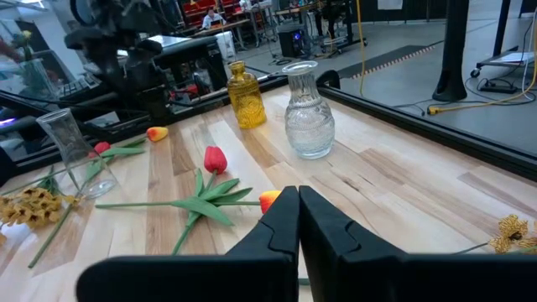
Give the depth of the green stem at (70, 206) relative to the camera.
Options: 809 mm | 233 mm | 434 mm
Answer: 434 mm
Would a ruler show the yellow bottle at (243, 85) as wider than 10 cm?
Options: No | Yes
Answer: No
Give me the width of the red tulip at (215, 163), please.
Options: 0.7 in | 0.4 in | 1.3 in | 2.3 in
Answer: 1.3 in
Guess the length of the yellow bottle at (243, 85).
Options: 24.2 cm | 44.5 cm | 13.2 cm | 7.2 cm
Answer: 13.2 cm
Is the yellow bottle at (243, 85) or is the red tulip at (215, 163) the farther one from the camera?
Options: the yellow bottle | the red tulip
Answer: the yellow bottle
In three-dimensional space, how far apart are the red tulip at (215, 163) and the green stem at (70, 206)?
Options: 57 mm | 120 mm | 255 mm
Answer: 255 mm
